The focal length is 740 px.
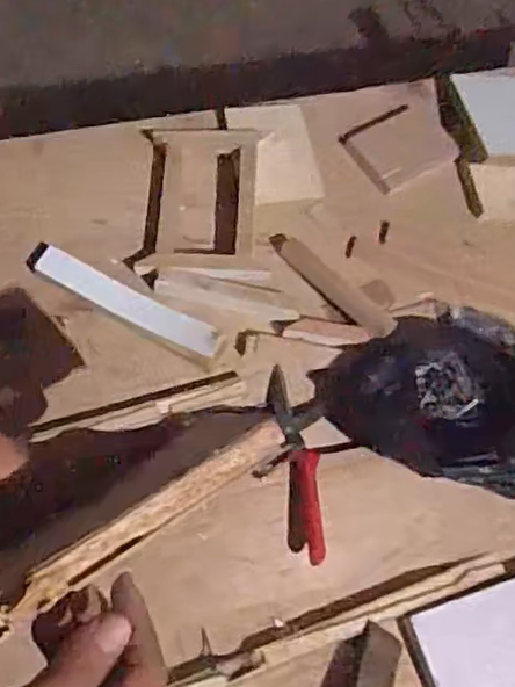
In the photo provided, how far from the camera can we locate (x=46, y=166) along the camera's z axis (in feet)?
2.545

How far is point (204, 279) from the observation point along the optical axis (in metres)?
0.753

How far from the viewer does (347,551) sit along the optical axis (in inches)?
27.12

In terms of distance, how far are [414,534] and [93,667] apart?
0.397 meters

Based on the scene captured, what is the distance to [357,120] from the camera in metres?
0.860

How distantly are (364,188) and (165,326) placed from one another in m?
0.286

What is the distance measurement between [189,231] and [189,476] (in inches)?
16.57

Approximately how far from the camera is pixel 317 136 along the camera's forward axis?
83.2 centimetres

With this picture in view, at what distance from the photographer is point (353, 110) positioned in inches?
33.89

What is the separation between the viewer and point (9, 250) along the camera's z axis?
728 mm

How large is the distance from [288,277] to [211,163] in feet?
0.508

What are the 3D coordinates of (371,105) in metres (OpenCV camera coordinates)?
(0.132, -0.283, 0.861)

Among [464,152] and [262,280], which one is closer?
[262,280]

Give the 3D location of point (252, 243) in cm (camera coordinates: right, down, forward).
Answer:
(-0.8, -11.1, 79.6)

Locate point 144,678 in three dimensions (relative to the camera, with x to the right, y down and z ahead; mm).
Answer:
(-56, 157, 375)

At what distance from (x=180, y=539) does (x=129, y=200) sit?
1.144ft

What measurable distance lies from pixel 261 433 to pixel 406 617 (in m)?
0.326

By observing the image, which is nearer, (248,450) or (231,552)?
(248,450)

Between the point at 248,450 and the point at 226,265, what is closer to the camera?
the point at 248,450

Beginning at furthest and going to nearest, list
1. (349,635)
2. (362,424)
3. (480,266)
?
(480,266), (362,424), (349,635)

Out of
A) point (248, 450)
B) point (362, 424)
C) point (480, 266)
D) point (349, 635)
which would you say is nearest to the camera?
point (248, 450)

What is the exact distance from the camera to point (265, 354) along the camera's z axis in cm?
75.0

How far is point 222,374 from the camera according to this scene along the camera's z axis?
0.742 m
